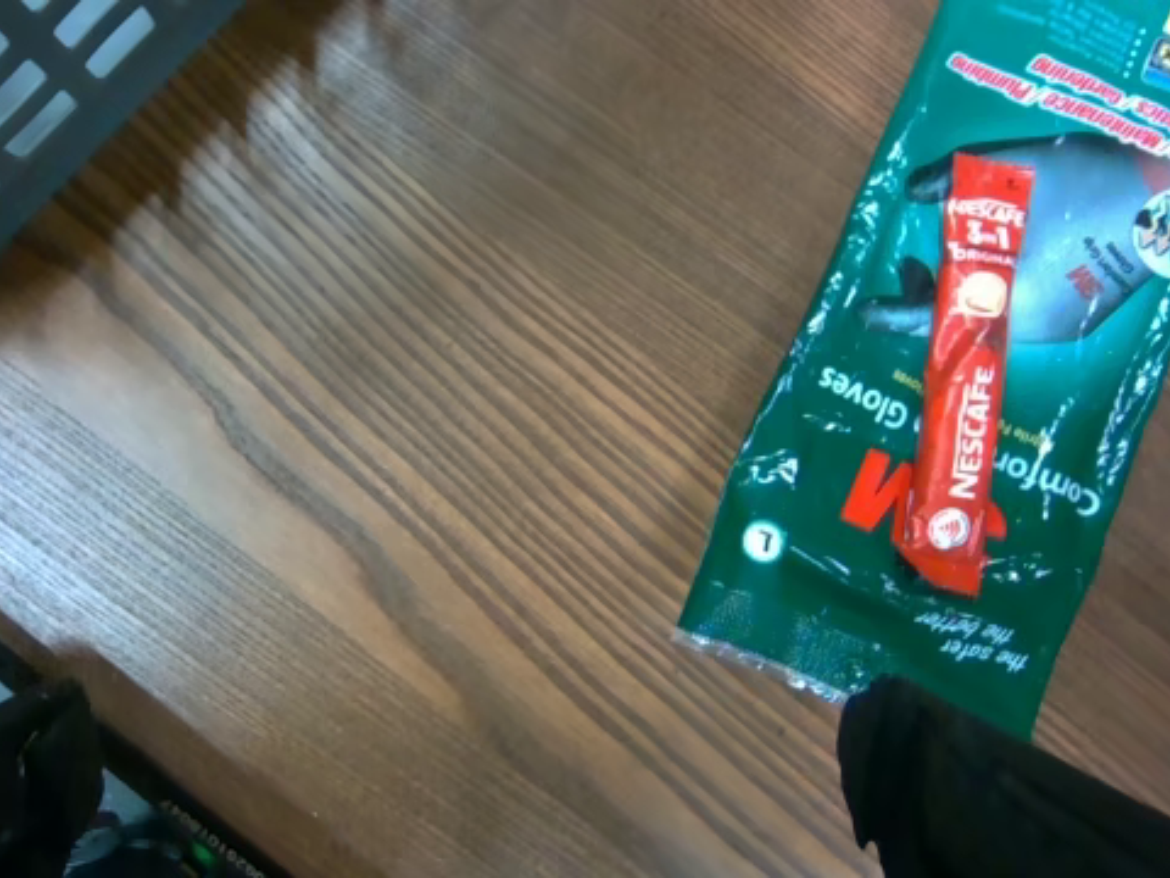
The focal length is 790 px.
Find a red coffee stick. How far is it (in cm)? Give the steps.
Location: (944, 523)
Edge pixels: (936, 586), (1001, 164)
Apparent size = √((1001 - 936)² + (586 - 164)²) = 427 px
Actual size ≈ 15.5 cm
Depth = focal length · actual size / apparent size = 790 · 15.5 / 427 = 28.7 cm
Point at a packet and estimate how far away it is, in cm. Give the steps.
Location: (1095, 93)
Edge pixels: (824, 275), (1151, 409)
Apparent size = √((1151 - 824)² + (409 - 275)²) = 353 px
Actual size ≈ 12.8 cm
Depth = focal length · actual size / apparent size = 790 · 12.8 / 353 = 28.6 cm
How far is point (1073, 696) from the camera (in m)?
0.30
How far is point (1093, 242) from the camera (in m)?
0.28
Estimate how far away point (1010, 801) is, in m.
0.07
